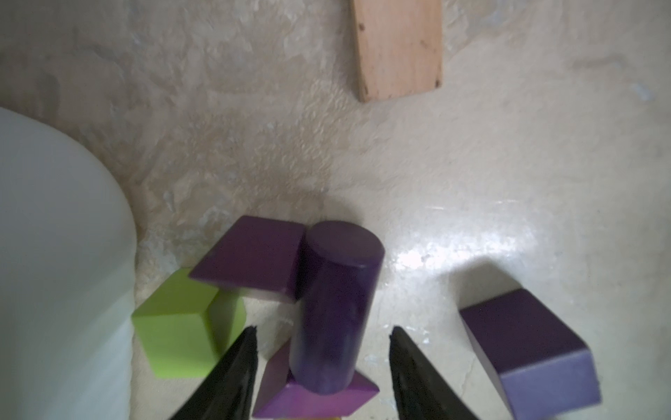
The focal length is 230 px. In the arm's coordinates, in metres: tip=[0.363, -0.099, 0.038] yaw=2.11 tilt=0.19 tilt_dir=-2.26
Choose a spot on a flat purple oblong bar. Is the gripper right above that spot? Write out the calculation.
Flat purple oblong bar: pixel (251, 254)
Spot straight below the gripper: (324, 336)
Error right in the image ≈ -0.024 m
Error up in the image ≈ 0.039 m
Image right, in the arm's axes = (cos(yaw), sin(yaw)) = (cos(2.11), sin(2.11)) = (-0.513, 0.858)
Image up, in the arm's axes = (-sin(yaw), cos(yaw)) = (-0.858, -0.513)
Move = error right × image right + error up × image up = -0.024 × (-0.513, 0.858) + 0.039 × (-0.858, -0.513) = (-0.021, -0.041) m
Goal = tip + move = (0.363, -0.099) + (-0.021, -0.041) = (0.342, -0.140) m
Length of the move = √((-0.021)² + (-0.041)²) = 0.046 m
Lined up (within 0.02 m)? 0.046 ≥ 0.02, so no
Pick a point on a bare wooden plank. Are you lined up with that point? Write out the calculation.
Bare wooden plank: pixel (397, 47)
Spot straight below the gripper: (324, 336)
Error right in the image ≈ 0.023 m
Error up in the image ≈ 0.096 m
Image right, in the arm's axes = (cos(yaw), sin(yaw)) = (cos(2.11), sin(2.11)) = (-0.513, 0.858)
Image up, in the arm's axes = (-sin(yaw), cos(yaw)) = (-0.858, -0.513)
Move = error right × image right + error up × image up = 0.023 × (-0.513, 0.858) + 0.096 × (-0.858, -0.513) = (-0.094, -0.030) m
Goal = tip + move = (0.363, -0.099) + (-0.094, -0.030) = (0.269, -0.129) m
Length of the move = √((-0.094)² + (-0.030)²) = 0.099 m
Lined up (within 0.02 m)? 0.099 ≥ 0.02, so no
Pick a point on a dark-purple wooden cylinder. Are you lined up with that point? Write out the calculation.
Dark-purple wooden cylinder: pixel (334, 309)
Spot straight below the gripper: (324, 336)
Error right in the image ≈ 0.005 m
Error up in the image ≈ 0.019 m
Image right, in the arm's axes = (cos(yaw), sin(yaw)) = (cos(2.11), sin(2.11)) = (-0.513, 0.858)
Image up, in the arm's axes = (-sin(yaw), cos(yaw)) = (-0.858, -0.513)
Move = error right × image right + error up × image up = 0.005 × (-0.513, 0.858) + 0.019 × (-0.858, -0.513) = (-0.019, -0.005) m
Goal = tip + move = (0.363, -0.099) + (-0.019, -0.005) = (0.344, -0.104) m
Length of the move = √((-0.019)² + (-0.005)²) = 0.01965 m
Lined up (within 0.02 m)? 0.01965 < 0.02, so yes
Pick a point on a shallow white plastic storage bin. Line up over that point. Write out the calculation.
Shallow white plastic storage bin: pixel (55, 254)
Spot straight below the gripper: (324, 336)
Error right in the image ≈ -0.077 m
Error up in the image ≈ 0.043 m
Image right, in the arm's axes = (cos(yaw), sin(yaw)) = (cos(2.11), sin(2.11)) = (-0.513, 0.858)
Image up, in the arm's axes = (-sin(yaw), cos(yaw)) = (-0.858, -0.513)
Move = error right × image right + error up × image up = -0.077 × (-0.513, 0.858) + 0.043 × (-0.858, -0.513) = (0.003, -0.088) m
Goal = tip + move = (0.363, -0.099) + (0.003, -0.088) = (0.366, -0.187) m
Length of the move = √(0.003² + (-0.088)²) = 0.088 m
Lined up before the move (within 0.02 m)? 0.088 ≥ 0.02, so no
